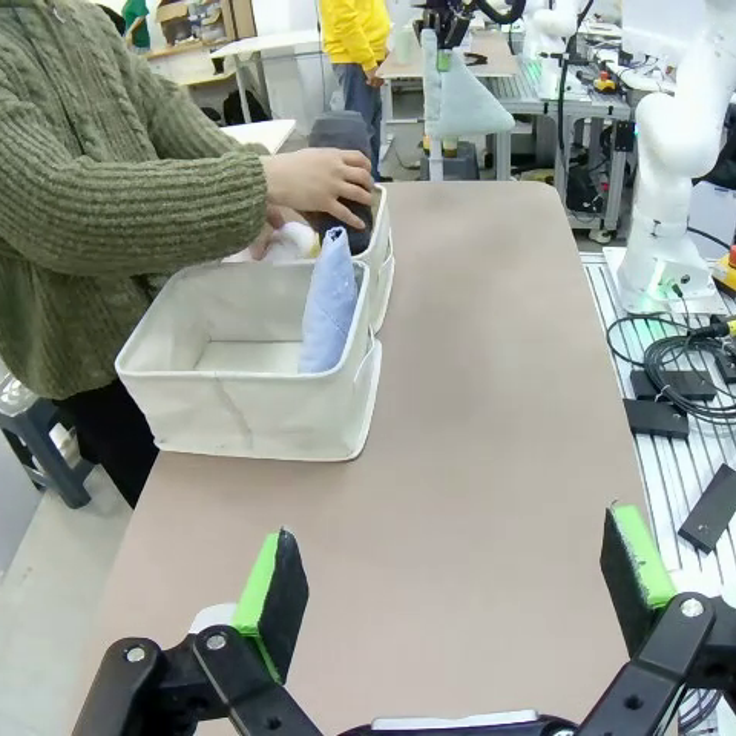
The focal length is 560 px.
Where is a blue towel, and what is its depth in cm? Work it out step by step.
Position in the image: (331, 298)
Endpoints: (307, 297), (355, 307)
Apparent size = √((355 − 307)² + (307 − 297)²) = 49 px
Real size ≈ 5.8 cm
Distance = focal length × real size / apparent size = 560 × 5.8 / 49 = 66.3 cm
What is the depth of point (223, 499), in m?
0.620
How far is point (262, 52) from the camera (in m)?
3.415
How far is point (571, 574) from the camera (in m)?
0.520
